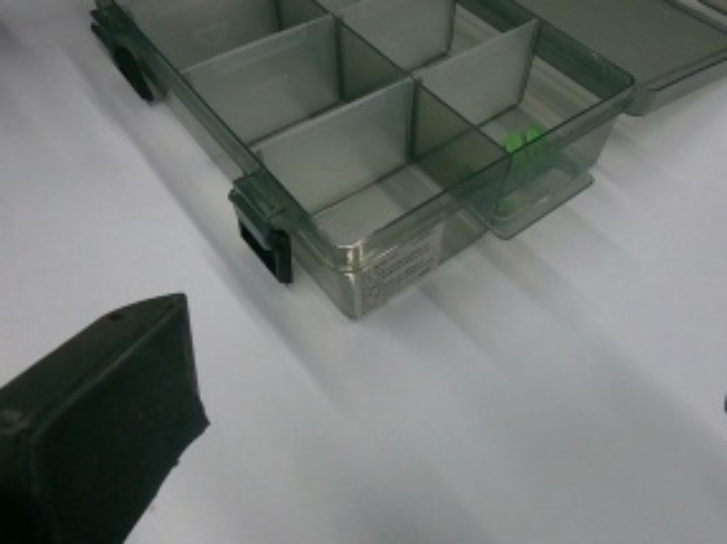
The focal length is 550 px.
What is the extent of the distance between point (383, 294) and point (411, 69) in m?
0.13

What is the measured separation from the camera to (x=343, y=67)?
0.23 m

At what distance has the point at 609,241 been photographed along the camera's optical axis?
199 millimetres

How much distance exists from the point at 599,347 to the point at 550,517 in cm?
5.7

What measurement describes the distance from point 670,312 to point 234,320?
14.8cm

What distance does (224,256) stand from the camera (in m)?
0.20

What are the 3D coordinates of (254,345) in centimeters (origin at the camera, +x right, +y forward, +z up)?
(-3.4, 18.0, -2.4)

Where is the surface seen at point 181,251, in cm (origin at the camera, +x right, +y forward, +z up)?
(-6.4, 20.2, 0.7)

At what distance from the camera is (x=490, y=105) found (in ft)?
0.76

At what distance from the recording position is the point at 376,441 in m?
0.16

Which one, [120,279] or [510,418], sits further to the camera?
[120,279]

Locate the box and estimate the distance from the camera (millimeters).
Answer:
(386, 117), 195 millimeters

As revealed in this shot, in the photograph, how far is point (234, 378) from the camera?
0.569ft

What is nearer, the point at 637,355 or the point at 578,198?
the point at 637,355

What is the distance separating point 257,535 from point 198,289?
0.08 meters

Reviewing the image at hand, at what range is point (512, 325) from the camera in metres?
0.18

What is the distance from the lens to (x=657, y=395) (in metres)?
0.16

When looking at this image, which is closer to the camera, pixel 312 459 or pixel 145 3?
pixel 312 459
